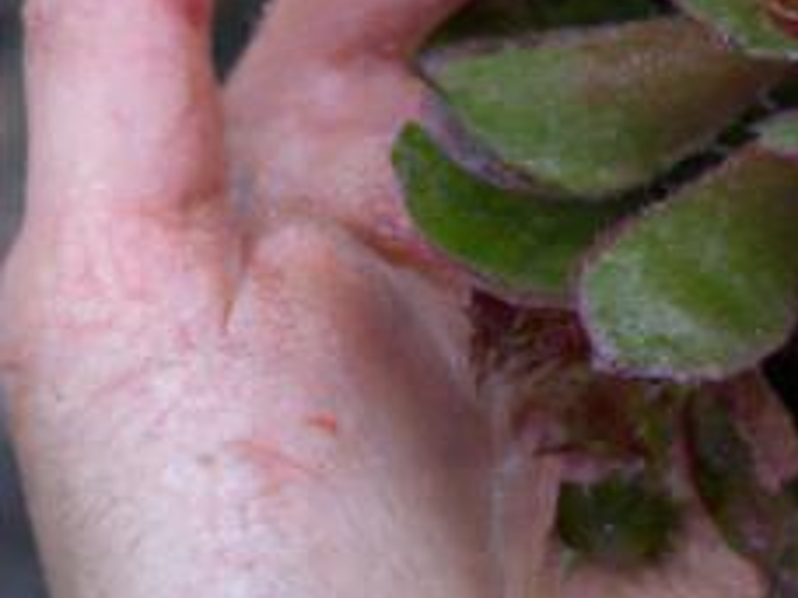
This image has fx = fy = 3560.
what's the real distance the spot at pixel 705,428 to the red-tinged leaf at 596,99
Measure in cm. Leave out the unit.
4.7
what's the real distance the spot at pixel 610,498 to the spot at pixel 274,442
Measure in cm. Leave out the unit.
4.3
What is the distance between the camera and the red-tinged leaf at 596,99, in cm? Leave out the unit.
37.0
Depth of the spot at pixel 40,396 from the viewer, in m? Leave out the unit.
0.388
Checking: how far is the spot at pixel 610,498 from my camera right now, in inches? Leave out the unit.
16.1
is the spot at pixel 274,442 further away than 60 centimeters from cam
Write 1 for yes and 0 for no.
0
